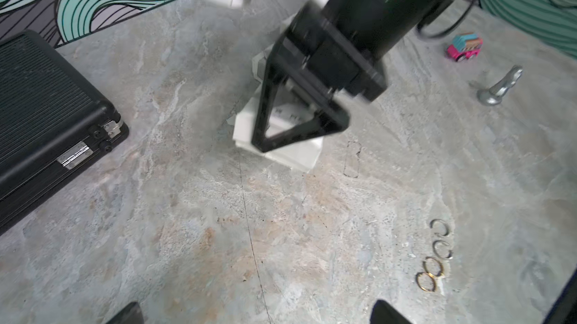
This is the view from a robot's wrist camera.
**Question:** Work out where to send the fingers, relative to themselves, to reach the black case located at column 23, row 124. In mm, please. Format: JSON Use signs: + is left and up and forward.
**Answer:** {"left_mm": 271, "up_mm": 16, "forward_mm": 205}

